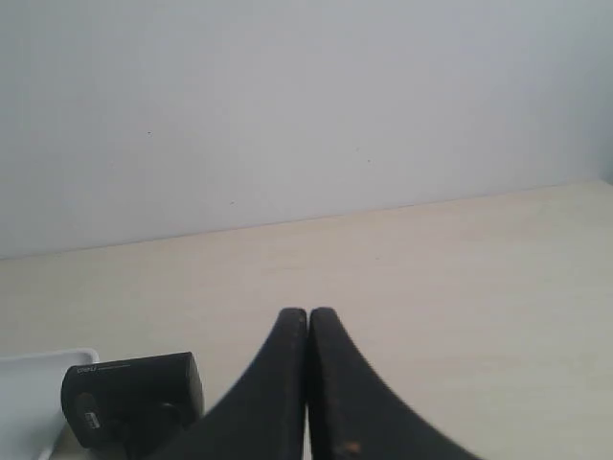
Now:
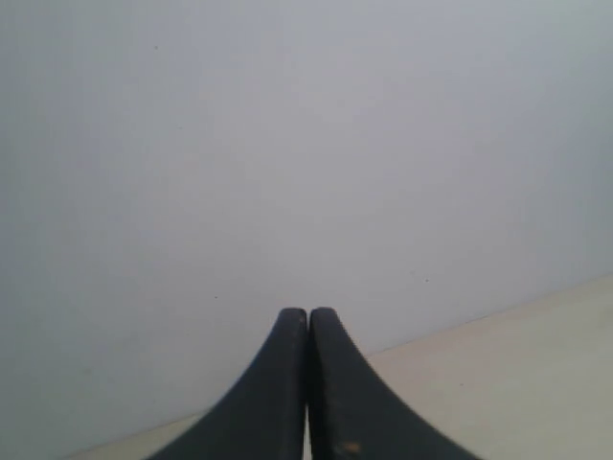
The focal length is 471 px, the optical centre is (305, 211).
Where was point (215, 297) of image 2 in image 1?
[140, 130]
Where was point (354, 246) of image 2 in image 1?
[300, 108]
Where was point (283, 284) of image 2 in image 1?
[218, 132]
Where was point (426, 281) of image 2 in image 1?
[363, 159]
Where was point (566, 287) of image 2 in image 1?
[488, 191]
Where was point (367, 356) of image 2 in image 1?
[288, 220]
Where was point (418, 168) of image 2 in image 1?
[386, 36]
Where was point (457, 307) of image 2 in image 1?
[385, 190]
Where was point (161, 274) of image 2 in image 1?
[80, 91]
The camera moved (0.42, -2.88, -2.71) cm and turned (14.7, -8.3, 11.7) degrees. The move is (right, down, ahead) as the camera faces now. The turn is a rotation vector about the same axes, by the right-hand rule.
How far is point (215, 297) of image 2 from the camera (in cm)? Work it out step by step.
Match in image 1: (140, 130)
Lens distortion: small
Corrected for the turn = (140, 130) rotated by (-14.7, 8.3, -11.7) degrees = (213, 279)
Disparity in y = 279 − 297 = -18 px
Pixels from centre = 279 − 211 = 68 px
Depth = (focal length × move down − pixels from centre × move ahead) ÷ disparity = (471 × (-2.88) − 68 × (-2.71)) ÷ (-18) = (-1356.48 − (-184.28)) ÷ (-18) = -1172.2 ÷ (-18) = 65.1 cm
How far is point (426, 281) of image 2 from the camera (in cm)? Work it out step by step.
Match in image 1: (363, 159)
Lens distortion: small
Corrected for the turn = (363, 159) rotated by (-14.7, 8.3, -11.7) degrees = (434, 262)
Disparity in y = 262 − 281 = -19 px
Pixels from centre = 262 − 211 = 51 px
Depth = (focal length × move down − pixels from centre × move ahead) ÷ disparity = (471 × (-2.88) − 51 × (-2.71)) ÷ (-19) = (-1356.48 − (-138.21)) ÷ (-19) = -1218.27 ÷ (-19) = 64.1 cm
